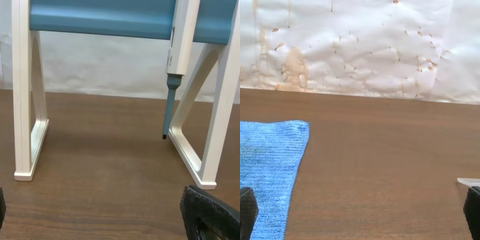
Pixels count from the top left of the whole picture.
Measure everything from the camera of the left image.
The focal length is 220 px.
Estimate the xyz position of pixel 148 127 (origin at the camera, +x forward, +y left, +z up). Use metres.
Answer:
(0.503, -0.062, -0.018)

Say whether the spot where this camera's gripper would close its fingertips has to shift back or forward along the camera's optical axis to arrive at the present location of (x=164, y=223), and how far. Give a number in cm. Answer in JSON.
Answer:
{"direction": "forward", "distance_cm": 19.4}

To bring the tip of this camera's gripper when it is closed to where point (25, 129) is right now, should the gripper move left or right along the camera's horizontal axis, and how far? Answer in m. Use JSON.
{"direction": "left", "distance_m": 0.120}

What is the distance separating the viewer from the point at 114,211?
0.295m

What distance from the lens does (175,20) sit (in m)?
0.285

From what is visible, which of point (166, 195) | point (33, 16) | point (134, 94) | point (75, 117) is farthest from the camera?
point (134, 94)

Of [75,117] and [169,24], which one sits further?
[75,117]

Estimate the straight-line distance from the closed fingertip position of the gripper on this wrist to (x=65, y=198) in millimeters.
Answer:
225

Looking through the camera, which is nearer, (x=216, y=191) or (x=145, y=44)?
(x=216, y=191)

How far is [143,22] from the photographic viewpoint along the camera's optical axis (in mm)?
284

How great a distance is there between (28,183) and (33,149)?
0.204 feet

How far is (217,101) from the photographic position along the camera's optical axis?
31.8cm

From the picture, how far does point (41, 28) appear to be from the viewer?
26.6 centimetres

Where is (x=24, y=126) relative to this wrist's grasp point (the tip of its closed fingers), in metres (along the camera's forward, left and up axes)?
(0.193, 0.121, 0.023)

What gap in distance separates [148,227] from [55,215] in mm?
120

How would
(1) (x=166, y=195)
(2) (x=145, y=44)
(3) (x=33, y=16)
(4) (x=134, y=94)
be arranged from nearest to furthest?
(3) (x=33, y=16)
(1) (x=166, y=195)
(2) (x=145, y=44)
(4) (x=134, y=94)

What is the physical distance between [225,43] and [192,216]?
273 millimetres

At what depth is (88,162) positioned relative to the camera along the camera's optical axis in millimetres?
372

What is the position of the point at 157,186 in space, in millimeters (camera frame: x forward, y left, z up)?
(350, -58, -104)

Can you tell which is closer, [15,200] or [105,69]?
[15,200]

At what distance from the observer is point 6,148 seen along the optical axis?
368 mm

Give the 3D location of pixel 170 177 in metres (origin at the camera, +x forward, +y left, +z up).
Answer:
(0.372, -0.082, -0.095)

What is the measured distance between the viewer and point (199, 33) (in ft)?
0.968

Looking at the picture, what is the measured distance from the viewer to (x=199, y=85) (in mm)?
389

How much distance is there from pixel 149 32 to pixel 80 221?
0.257 metres

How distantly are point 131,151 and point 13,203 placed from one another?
0.732 feet

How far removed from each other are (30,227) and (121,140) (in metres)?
0.240
